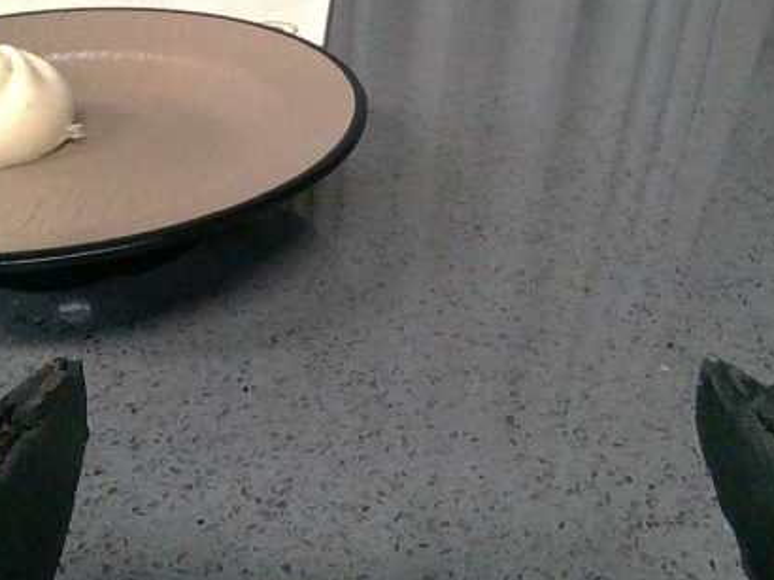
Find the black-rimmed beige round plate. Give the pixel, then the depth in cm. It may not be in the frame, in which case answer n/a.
(184,129), 31.6 centimetres
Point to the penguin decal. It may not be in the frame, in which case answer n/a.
n/a
